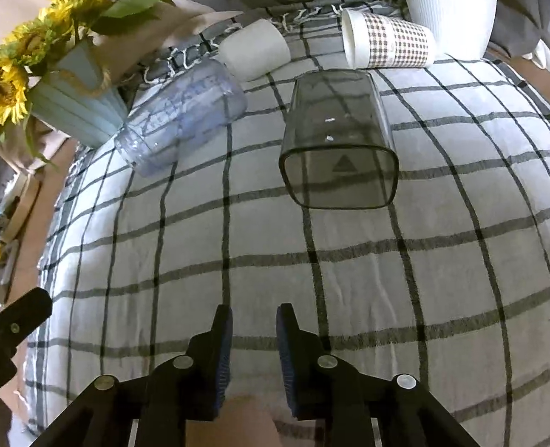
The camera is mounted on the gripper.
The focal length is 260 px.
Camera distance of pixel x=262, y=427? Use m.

About 0.114 m from the camera.

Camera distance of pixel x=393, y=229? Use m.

About 0.154 m from the camera.

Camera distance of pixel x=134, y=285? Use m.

About 0.190 m from the camera.

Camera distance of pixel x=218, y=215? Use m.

About 0.198 m from the camera.

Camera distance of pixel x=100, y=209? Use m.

About 0.256 m from the camera.

